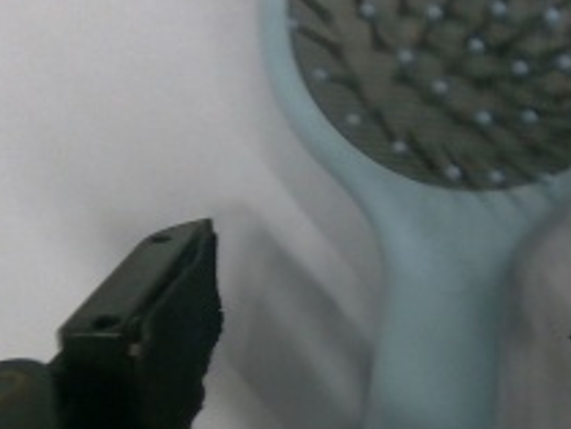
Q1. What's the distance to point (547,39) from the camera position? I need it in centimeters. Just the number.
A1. 8.9

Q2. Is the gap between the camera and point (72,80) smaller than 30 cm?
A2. yes

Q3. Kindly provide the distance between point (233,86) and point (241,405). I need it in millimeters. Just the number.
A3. 62

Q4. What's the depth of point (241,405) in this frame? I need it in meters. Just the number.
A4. 0.116

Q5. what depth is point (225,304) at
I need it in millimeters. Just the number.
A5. 117

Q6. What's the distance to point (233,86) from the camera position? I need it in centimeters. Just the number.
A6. 11.8

